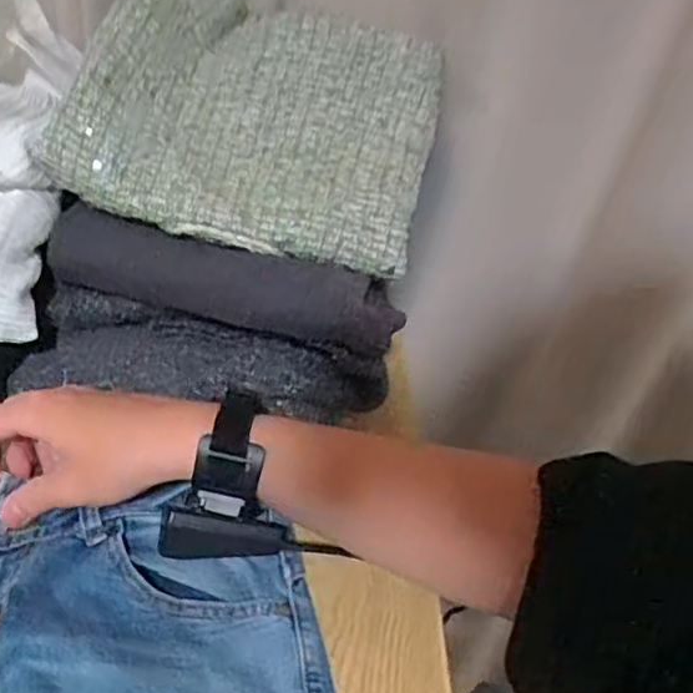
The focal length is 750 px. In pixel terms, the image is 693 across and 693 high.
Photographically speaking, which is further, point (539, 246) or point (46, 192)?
point (539, 246)

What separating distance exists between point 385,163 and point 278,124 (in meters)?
0.081

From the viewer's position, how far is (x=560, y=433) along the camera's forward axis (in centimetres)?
79.1

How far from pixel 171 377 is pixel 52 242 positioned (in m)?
0.126

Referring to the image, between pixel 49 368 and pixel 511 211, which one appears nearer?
pixel 49 368

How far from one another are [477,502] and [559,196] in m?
0.287

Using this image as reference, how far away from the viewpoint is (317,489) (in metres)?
0.420

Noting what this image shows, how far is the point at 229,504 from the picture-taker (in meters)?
0.404

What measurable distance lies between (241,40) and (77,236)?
178mm

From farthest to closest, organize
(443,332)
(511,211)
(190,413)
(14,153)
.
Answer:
(443,332)
(511,211)
(14,153)
(190,413)

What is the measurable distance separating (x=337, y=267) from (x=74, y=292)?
18.2cm

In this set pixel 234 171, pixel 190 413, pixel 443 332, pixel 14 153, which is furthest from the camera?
pixel 443 332

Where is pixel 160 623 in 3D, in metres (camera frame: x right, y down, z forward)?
(-0.104, 0.156, 0.390)

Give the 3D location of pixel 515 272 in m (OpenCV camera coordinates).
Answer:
(0.127, -0.050, 0.672)

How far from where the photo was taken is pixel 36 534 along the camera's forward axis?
0.408 metres

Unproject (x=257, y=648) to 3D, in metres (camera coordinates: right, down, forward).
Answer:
(-0.049, 0.171, 0.398)

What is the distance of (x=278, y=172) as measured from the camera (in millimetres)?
542

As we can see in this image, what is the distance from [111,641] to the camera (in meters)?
0.361

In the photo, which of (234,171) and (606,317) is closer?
(234,171)

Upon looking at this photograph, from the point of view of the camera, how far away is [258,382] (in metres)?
0.508

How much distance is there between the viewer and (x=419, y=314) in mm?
722

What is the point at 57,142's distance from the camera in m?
0.475

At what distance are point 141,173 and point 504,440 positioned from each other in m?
0.475
